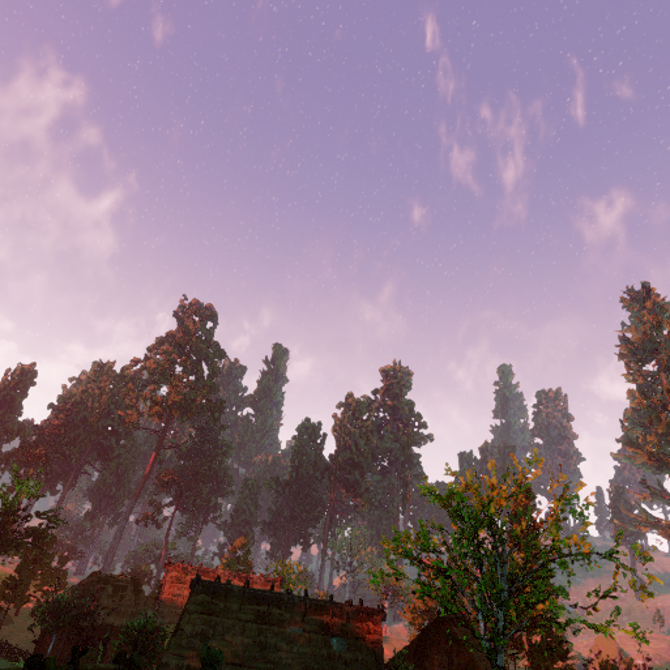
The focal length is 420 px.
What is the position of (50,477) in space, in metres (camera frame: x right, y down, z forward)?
(-50.09, 25.27, 72.03)

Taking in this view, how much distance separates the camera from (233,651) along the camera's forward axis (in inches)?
903

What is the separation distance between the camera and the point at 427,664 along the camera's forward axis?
108ft

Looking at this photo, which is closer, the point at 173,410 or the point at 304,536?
the point at 173,410

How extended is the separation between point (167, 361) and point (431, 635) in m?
61.6

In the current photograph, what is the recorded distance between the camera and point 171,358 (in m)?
78.7

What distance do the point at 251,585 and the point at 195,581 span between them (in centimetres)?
2059

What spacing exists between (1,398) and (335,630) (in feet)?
242

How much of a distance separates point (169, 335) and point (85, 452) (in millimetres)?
26012

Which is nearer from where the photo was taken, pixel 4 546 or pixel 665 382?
pixel 4 546

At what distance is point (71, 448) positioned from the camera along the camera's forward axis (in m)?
68.2

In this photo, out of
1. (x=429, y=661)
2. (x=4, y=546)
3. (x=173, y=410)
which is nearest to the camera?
(x=429, y=661)

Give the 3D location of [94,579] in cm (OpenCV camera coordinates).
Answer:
(-2160, 2203, 3648)

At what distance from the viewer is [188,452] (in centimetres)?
7772

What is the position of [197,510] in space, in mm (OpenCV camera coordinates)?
(-25170, 32271, 75003)

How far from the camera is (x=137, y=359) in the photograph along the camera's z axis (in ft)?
246

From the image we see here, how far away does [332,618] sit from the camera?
2576 centimetres

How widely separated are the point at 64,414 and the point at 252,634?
206 ft

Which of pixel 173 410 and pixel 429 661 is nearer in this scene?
pixel 429 661

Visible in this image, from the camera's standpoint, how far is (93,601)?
32732 millimetres

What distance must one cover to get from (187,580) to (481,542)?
33.3 m

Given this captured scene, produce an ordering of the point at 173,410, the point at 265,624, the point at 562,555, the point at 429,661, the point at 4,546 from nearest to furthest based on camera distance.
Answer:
the point at 562,555
the point at 265,624
the point at 429,661
the point at 4,546
the point at 173,410

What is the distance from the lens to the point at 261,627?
24479mm
